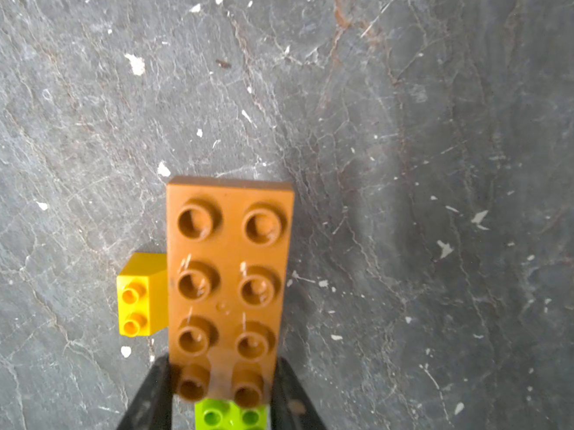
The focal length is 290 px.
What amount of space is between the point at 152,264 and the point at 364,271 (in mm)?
121

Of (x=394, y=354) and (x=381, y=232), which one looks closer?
(x=381, y=232)

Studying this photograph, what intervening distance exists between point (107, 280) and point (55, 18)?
0.430ft

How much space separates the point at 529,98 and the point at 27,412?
343 millimetres

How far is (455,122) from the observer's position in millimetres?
173

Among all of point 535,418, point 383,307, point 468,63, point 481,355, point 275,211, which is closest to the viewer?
point 275,211

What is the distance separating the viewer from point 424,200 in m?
0.181

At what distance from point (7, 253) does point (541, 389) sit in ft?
1.123

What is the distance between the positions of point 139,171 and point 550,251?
0.238 meters

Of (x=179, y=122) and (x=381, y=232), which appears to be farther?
(x=381, y=232)

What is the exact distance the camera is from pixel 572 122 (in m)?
0.186

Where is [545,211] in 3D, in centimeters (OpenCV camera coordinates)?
(13.9, -0.3, 19.7)

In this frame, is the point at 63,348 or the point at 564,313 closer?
the point at 63,348

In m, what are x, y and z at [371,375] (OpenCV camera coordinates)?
(0.051, 0.095, 0.206)

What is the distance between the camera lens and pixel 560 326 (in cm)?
22.1

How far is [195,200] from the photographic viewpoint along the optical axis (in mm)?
75

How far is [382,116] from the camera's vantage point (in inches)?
6.46

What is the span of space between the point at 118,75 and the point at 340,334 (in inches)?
7.40

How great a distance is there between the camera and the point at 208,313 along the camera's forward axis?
83 millimetres

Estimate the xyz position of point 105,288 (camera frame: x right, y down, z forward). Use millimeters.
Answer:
(-107, 41, 157)

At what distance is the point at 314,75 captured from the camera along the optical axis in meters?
0.152

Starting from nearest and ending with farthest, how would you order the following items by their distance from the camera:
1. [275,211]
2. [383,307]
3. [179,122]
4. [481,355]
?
[275,211], [179,122], [383,307], [481,355]

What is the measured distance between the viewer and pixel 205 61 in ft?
0.455
